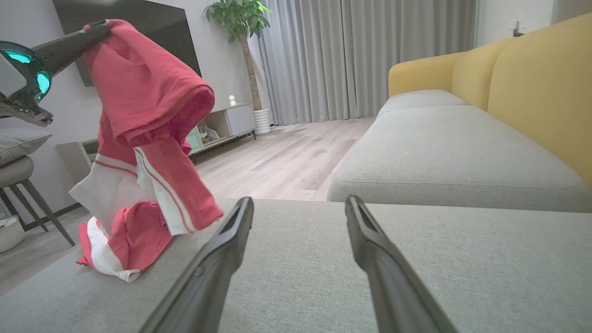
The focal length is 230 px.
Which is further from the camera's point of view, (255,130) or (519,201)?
(255,130)

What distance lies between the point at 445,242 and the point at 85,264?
517 mm

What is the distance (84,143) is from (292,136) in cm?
202.2

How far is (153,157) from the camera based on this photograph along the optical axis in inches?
10.30

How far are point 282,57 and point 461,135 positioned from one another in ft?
11.422

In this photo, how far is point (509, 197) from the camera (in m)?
0.449

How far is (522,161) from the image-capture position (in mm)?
499

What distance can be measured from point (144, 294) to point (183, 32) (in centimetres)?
291.7

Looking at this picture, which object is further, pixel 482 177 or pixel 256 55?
pixel 256 55

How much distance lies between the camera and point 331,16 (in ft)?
10.043

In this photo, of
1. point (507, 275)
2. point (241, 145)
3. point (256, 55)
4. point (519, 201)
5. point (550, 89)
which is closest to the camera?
point (507, 275)

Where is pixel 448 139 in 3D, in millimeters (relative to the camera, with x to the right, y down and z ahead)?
(448, -135, 667)

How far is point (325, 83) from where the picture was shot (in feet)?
11.289

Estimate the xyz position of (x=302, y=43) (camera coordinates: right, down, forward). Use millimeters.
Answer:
(91, -2101, 3350)

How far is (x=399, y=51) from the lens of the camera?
2903 mm

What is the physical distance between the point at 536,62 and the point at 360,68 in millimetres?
2757

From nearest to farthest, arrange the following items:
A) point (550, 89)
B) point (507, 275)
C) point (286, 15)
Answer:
point (507, 275)
point (550, 89)
point (286, 15)

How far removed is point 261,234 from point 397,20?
3495mm

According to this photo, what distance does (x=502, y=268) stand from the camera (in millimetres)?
218

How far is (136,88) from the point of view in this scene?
0.218 meters

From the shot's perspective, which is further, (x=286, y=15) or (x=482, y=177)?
(x=286, y=15)

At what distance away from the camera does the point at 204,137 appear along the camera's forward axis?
2.546m

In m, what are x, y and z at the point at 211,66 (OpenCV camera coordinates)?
(-1.065, -1.488, 2.822)
